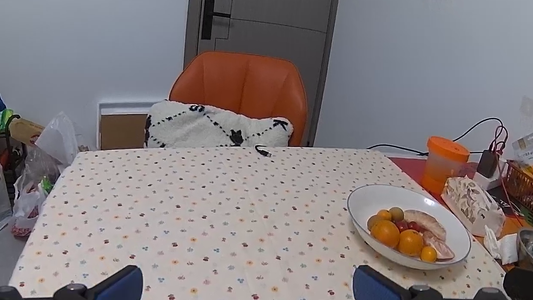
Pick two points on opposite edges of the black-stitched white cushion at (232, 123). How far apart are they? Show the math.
Real span ≈ 46.8 cm
Opposite edges: (146, 123), (290, 123)
Span in the image = 290 - 146 = 144 px
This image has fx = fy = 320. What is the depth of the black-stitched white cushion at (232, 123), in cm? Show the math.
Depth = focal length * real span / span in the image = 320 * 46.8 / 144 = 104.0 cm
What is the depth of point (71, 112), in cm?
160.0
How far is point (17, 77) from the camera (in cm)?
138.5
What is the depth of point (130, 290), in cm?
12.1
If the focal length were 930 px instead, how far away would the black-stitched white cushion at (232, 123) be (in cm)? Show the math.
Depth = focal length * real span / span in the image = 930 * 46.8 / 144 = 302.2 cm
